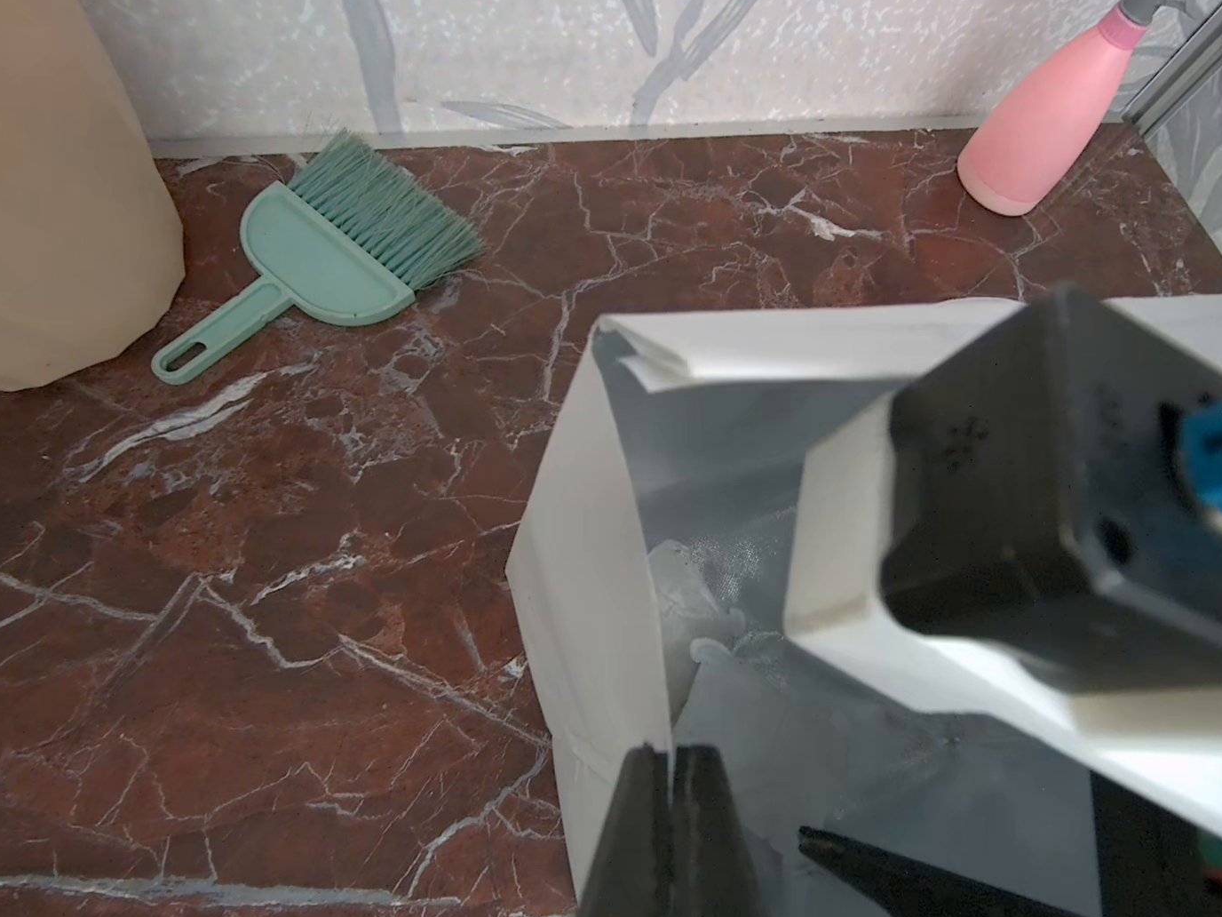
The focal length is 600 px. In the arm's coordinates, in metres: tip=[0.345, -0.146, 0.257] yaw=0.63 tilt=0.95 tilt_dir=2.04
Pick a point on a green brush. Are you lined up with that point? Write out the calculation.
Green brush: at (348, 237)
Spot straight below the gripper: (570, 767)
Error right in the image ≈ -0.167 m
Error up in the image ≈ 0.292 m
Image right, in the arm's axes = (cos(yaw), sin(yaw)) = (cos(0.63), sin(0.63)) = (0.808, 0.589)
Image up, in the arm's axes = (-sin(yaw), cos(yaw)) = (-0.589, 0.808)
Move = error right * image right + error up * image up = -0.167 * (0.808, 0.589) + 0.292 * (-0.589, 0.808) = (-0.307, 0.138) m
Goal = tip + move = (0.345, -0.146) + (-0.307, 0.138) = (0.038, -0.008) m
Distance to move = sqrt((-0.307)^2 + 0.138^2) = 0.337 m
Lined up (within 0.02 m)? 0.337 >= 0.02, so no
